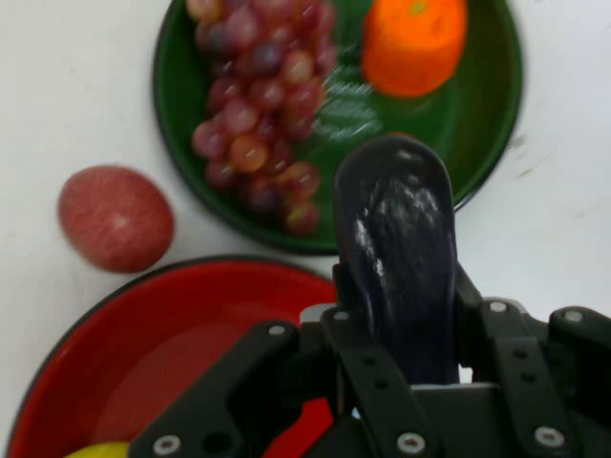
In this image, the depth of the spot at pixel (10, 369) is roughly 13.7 inches.
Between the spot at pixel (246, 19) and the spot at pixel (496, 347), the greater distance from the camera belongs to the spot at pixel (246, 19).
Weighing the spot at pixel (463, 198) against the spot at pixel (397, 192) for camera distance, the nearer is the spot at pixel (397, 192).
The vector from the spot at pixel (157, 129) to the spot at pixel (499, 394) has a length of 12.1 inches.
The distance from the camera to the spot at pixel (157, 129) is 14.7 inches.
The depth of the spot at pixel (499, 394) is 4.5 inches.
